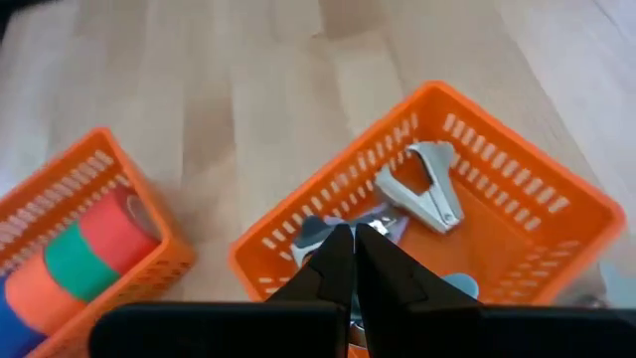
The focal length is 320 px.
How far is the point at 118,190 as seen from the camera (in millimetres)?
198

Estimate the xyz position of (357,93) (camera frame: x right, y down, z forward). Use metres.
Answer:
(0.030, -0.073, 0.267)

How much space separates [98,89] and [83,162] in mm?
153

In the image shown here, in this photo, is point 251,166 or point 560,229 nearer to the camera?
point 560,229

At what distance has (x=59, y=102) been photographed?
0.341m

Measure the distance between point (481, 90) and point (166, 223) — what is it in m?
0.240

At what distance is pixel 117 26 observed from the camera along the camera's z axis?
0.378m

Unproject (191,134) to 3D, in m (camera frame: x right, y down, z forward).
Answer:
(-0.115, -0.042, 0.285)

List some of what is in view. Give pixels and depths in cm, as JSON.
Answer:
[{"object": "orange basket", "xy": [526, 149], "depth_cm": 16.1}, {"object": "metal stapler remover", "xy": [428, 187], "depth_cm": 21.4}, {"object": "tape", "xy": [80, 261], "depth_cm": 17.9}]

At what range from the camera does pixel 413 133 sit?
0.206 metres

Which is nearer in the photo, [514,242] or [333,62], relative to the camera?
[514,242]

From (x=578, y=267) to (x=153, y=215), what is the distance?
8.40 inches

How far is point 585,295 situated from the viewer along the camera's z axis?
178mm

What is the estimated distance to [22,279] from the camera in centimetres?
18.0

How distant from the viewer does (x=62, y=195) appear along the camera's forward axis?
231 millimetres

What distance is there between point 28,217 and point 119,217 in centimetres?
10.2

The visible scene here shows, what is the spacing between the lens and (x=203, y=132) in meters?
0.284

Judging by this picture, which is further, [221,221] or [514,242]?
[221,221]
